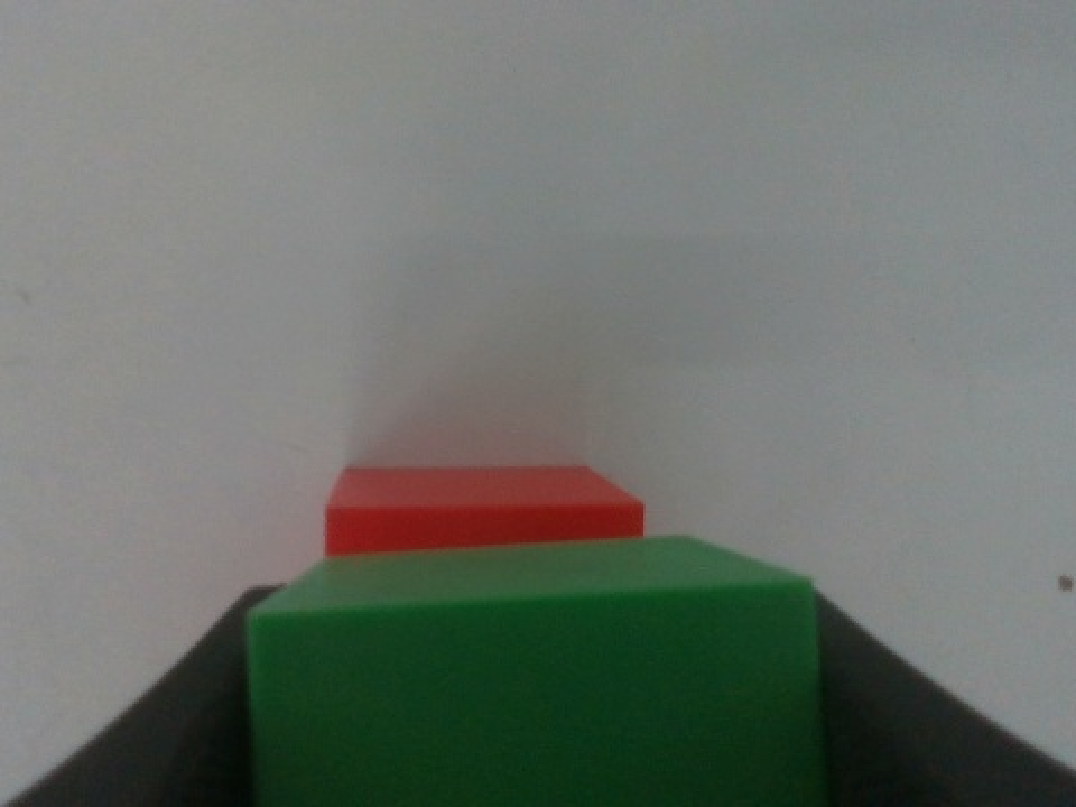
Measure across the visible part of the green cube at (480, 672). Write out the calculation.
Real size ≈ 5.3 cm
Opposite edges: (249, 672), (817, 672)
Size in pixels = 817 - 249 = 568 px
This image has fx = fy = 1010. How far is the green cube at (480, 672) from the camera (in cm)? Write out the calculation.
Distance from the camera = focal length · real size / size in pixels = 1010 · 5.3 / 568 = 9.4 cm
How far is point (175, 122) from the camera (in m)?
0.20
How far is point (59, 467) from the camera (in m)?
0.20
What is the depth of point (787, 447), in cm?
21.1
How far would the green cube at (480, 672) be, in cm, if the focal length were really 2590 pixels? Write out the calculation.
Distance from the camera = focal length · real size / size in pixels = 2590 · 5.3 / 568 = 24.2 cm
